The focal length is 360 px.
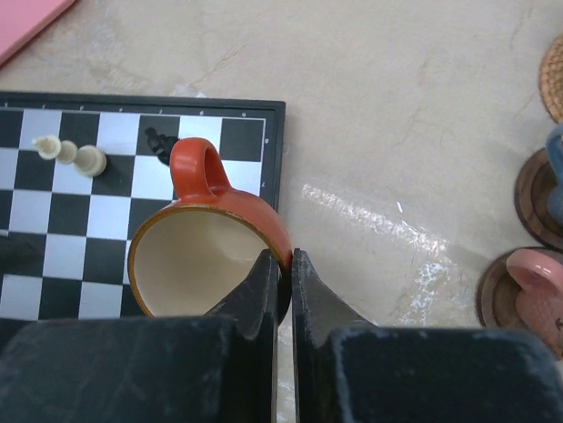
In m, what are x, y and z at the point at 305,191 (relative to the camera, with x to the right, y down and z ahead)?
(0.020, -0.017, 0.304)

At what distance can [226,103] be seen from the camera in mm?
295

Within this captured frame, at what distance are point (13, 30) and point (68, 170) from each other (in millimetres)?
152

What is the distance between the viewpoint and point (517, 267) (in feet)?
0.748

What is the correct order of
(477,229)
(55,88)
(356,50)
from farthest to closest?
(55,88)
(356,50)
(477,229)

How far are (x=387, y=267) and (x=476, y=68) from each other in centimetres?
18.4

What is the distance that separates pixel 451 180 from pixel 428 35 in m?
0.127

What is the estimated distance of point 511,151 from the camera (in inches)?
11.38

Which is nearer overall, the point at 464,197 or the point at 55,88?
the point at 464,197

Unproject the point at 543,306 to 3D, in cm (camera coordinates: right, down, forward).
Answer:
(17.1, 6.2, 22.6)

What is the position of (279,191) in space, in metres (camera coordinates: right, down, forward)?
(-0.001, -0.017, 0.306)

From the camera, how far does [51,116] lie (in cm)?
31.1

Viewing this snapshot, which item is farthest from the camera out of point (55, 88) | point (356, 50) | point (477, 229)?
point (55, 88)

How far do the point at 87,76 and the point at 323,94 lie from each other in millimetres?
218

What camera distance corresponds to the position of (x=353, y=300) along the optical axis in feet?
0.964

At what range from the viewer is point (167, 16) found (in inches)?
12.98

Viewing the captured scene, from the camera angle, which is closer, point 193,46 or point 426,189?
point 426,189

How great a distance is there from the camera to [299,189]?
305mm

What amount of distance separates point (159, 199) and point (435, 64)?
0.259 metres

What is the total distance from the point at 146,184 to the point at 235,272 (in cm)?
17.0

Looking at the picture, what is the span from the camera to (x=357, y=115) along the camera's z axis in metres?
0.305

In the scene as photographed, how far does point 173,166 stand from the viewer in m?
0.128

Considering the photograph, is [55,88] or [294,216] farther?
[55,88]
